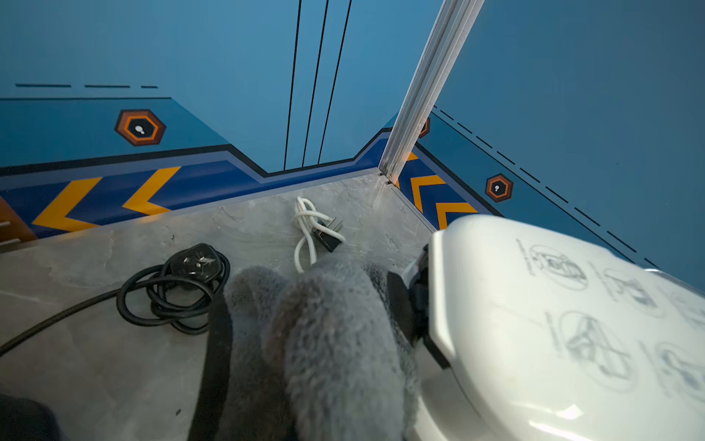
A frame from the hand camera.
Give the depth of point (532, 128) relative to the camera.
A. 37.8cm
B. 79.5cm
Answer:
A
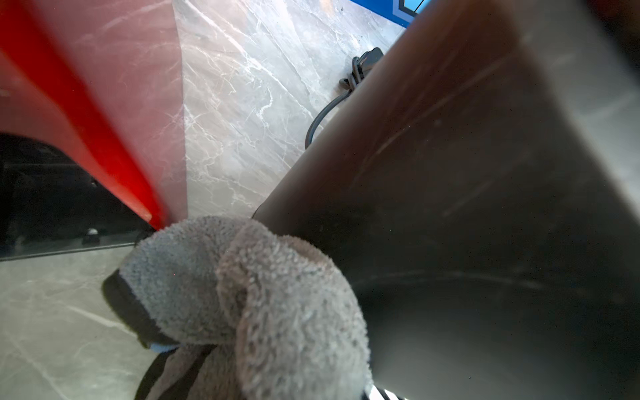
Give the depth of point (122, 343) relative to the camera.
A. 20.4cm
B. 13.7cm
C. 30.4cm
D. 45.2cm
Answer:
B
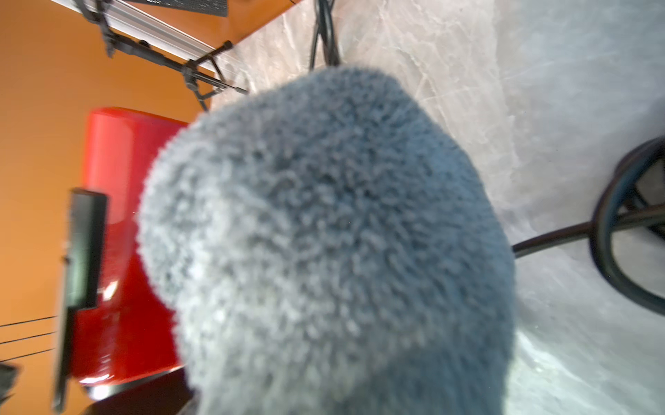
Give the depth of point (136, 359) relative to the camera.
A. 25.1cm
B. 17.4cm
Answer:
B
